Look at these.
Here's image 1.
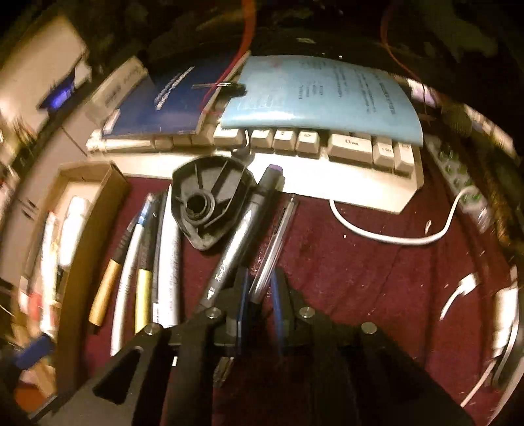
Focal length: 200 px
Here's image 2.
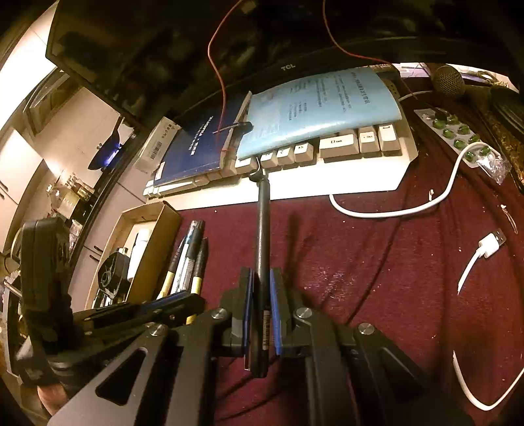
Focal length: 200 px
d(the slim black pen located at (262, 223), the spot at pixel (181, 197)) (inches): 8.0
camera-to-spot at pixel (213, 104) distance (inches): 11.2
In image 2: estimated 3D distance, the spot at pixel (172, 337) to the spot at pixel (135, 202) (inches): 45.1
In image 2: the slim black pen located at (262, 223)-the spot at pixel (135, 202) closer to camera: slim black pen located at (262, 223)
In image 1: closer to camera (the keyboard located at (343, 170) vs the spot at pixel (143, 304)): spot at pixel (143, 304)
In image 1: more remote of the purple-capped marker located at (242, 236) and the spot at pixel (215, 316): purple-capped marker located at (242, 236)
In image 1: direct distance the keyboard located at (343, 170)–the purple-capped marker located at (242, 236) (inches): 3.6
